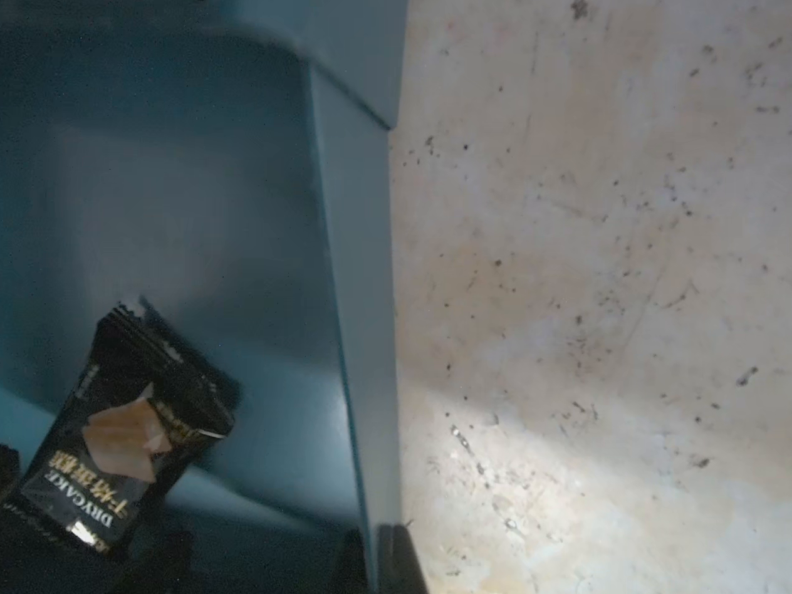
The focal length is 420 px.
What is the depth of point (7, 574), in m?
0.151
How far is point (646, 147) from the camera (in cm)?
10.1
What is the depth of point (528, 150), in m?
0.108
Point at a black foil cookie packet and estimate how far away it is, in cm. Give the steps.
Pixel: (143, 415)
Endpoints: (31, 523), (190, 348)
Apparent size = √((190 - 31)² + (523 - 348)²) = 236 px
Physical size ≈ 7.5 cm
Distance from the camera = focal length × physical size / apparent size = 420 × 7.5 / 236 = 13.3 cm
